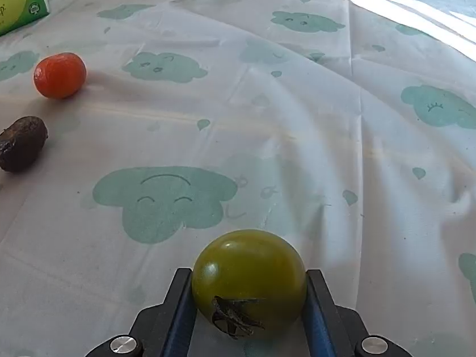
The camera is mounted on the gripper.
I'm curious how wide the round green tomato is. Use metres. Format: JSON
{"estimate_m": 0.036}

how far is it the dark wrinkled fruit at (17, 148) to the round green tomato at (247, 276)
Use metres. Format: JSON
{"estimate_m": 0.145}

